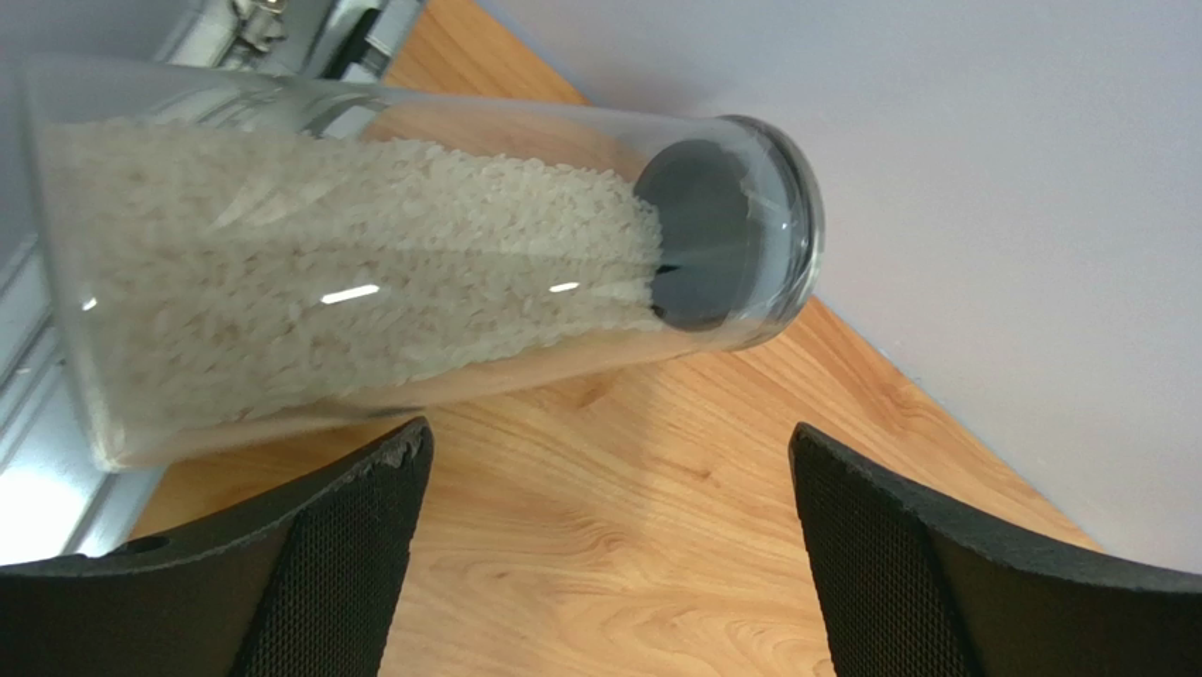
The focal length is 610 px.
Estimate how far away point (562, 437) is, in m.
0.188
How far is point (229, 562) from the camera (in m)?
0.069
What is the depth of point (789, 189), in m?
0.153
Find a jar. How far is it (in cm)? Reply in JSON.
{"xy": [351, 253], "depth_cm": 12.9}
